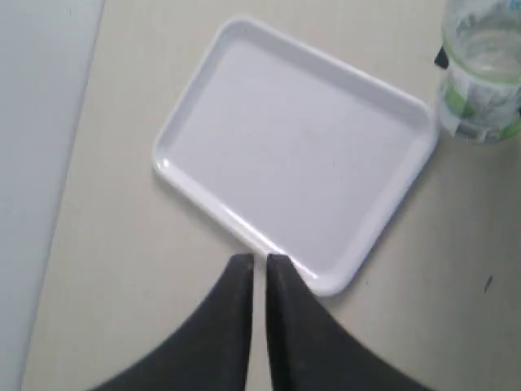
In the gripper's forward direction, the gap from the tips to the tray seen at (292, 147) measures 28.8 centimeters.
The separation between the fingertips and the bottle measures 19.5 centimeters.
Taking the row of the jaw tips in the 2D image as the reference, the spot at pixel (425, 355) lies below it.
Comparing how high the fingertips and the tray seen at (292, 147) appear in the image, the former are lower.
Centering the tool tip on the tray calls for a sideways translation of 3.3 centimeters right.
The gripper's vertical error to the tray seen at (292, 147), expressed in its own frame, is 4.1 centimeters down.
